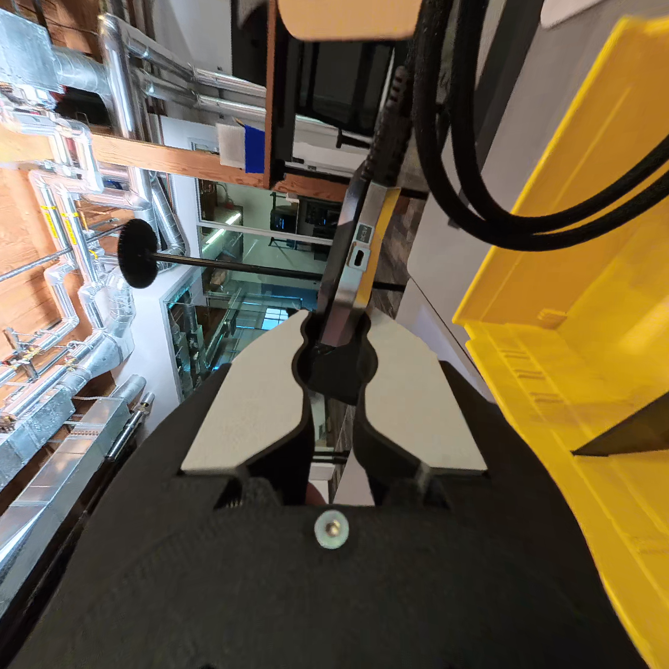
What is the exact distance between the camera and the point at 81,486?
8.781 feet

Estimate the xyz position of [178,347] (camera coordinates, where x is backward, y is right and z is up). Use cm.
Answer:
(-443.1, -246.2, -20.1)

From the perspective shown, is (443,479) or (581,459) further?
(581,459)

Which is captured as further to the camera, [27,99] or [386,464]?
[27,99]

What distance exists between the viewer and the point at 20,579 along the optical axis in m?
2.09

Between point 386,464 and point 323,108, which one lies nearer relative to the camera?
point 386,464

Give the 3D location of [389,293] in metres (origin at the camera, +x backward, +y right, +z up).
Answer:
(-3.031, 0.589, 0.446)

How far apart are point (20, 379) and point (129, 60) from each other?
2.85 meters

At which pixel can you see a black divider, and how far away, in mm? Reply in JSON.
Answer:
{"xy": [622, 430], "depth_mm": 164}

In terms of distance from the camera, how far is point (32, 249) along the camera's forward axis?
2.65 metres

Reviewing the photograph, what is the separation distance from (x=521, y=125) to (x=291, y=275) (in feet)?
5.05

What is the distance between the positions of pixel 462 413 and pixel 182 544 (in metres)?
0.07

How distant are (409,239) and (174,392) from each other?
11.737ft

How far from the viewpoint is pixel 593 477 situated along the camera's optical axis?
0.17 m

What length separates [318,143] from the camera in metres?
3.84

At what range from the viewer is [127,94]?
2289mm

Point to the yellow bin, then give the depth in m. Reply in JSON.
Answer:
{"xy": [564, 290], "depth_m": 0.259}

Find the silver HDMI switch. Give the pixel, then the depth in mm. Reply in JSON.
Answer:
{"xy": [353, 260], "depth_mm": 105}

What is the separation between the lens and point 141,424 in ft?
12.96

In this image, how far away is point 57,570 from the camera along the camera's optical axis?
2855mm

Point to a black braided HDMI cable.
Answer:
(393, 119)
